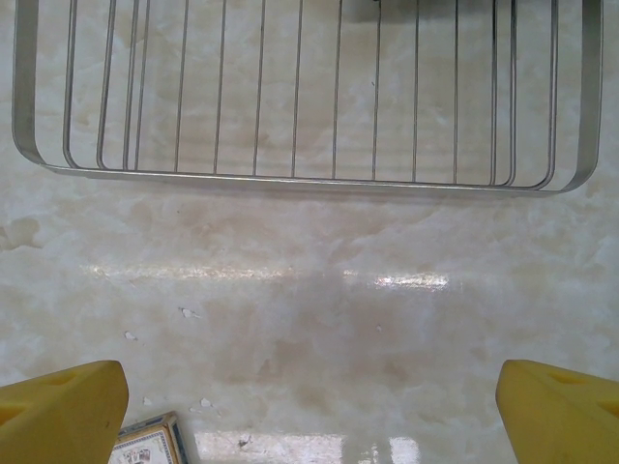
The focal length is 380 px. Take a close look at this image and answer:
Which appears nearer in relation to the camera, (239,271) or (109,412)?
(109,412)

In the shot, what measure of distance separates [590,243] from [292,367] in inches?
10.09

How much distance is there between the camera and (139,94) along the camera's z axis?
1.047 ft

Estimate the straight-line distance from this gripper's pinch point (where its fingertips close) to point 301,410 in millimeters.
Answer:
230

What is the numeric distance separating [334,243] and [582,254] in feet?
0.647

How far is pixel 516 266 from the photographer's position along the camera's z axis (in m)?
0.300

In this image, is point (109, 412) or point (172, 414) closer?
point (109, 412)

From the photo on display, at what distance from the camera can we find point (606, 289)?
0.972 feet

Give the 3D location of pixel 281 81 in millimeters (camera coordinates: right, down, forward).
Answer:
(-23, -128, 315)

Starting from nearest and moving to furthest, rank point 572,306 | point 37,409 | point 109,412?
point 37,409 < point 109,412 < point 572,306

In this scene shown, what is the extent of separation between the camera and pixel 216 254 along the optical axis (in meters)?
0.309

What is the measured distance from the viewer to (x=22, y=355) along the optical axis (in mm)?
310

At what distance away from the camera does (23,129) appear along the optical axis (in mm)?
206

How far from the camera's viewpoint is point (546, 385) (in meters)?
0.076

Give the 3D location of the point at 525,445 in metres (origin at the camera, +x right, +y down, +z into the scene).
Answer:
(0.048, 0.047, 0.084)

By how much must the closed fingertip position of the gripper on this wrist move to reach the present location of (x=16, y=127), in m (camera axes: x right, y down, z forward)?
(-0.158, -0.094, 0.109)

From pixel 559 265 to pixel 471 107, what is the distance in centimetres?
14.4

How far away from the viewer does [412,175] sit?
0.306 metres

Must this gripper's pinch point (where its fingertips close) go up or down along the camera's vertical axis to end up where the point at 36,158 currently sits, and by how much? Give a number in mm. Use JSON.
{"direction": "up", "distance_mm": 79}

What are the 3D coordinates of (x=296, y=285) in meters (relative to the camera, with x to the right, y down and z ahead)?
(-0.011, 0.040, 0.305)

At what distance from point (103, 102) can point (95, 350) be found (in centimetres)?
20.7

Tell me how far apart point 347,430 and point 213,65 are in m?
0.317

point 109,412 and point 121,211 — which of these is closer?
point 109,412

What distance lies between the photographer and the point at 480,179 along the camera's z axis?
0.305 meters

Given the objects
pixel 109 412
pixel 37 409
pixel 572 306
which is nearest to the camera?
pixel 37 409

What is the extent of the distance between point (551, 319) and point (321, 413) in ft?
0.642

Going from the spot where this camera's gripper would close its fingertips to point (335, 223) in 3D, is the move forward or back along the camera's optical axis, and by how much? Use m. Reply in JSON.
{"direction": "forward", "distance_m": 0.214}
